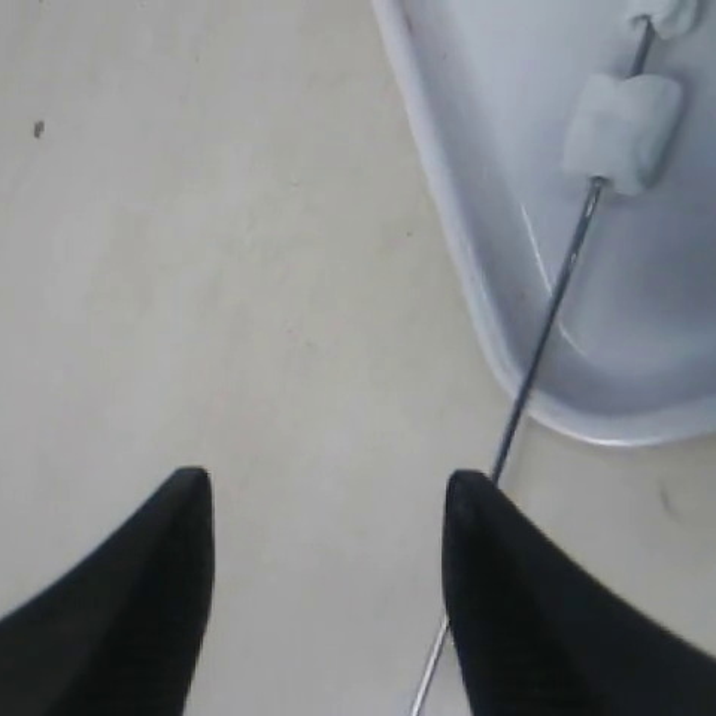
Is it left or right that the white tray at <677, 343> needs to move in order to be horizontally centred in the image?
Left

If the robot picked up the white tray at <677, 343> and carried it over to the thin metal skewer at <595, 187>, would it move up or down in the image?
Up

Is the thin metal skewer at <595, 187> currently to the right of your hand? True or false?
True

If the gripper travels 3 cm the way it's pointing, do its fingertips stop short of the point level with the thin metal skewer at <595, 187>? True or false?
True

